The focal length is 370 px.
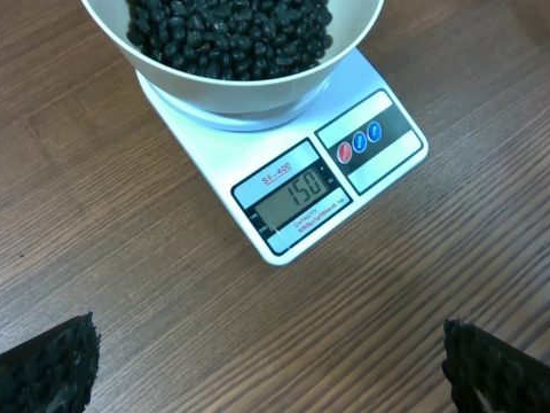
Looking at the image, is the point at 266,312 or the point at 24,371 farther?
the point at 266,312

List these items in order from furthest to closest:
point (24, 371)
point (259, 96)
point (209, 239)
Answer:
point (209, 239) > point (259, 96) > point (24, 371)

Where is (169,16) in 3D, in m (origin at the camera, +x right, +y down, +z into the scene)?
(-0.067, -0.120, 0.235)

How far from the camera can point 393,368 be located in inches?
9.87

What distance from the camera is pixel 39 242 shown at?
0.245 metres

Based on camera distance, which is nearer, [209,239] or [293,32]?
[293,32]

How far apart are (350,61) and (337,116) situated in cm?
4.6

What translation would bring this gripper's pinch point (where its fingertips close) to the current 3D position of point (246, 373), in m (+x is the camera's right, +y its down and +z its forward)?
(-0.019, 0.074, 0.144)

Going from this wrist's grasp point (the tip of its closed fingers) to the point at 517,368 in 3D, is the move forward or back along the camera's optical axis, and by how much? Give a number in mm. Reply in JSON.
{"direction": "back", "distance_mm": 25}

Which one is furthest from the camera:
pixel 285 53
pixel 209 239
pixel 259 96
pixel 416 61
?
pixel 416 61

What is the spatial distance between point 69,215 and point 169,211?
6.6 centimetres

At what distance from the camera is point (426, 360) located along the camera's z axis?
255 mm

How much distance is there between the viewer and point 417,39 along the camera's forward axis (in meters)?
0.320

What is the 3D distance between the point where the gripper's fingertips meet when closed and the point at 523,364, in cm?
5.4

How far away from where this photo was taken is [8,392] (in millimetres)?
66

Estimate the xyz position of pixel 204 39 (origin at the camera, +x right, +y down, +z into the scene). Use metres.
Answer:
(-0.043, -0.102, 0.229)

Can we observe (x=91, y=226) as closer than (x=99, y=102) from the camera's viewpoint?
Yes

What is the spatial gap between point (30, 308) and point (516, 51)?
0.435 m

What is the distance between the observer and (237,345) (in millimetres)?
243

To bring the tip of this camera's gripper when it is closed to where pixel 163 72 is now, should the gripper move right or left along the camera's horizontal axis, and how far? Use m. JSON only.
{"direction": "left", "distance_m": 0.052}

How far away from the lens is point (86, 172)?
260 millimetres

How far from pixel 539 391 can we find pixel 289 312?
195 mm

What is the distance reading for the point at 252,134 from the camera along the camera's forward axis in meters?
0.254

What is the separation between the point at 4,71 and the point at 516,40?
425mm

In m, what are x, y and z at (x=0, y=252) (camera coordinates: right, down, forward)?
(-0.178, 0.030, 0.241)

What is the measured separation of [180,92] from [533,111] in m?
0.299

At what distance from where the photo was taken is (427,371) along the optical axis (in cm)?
25.3
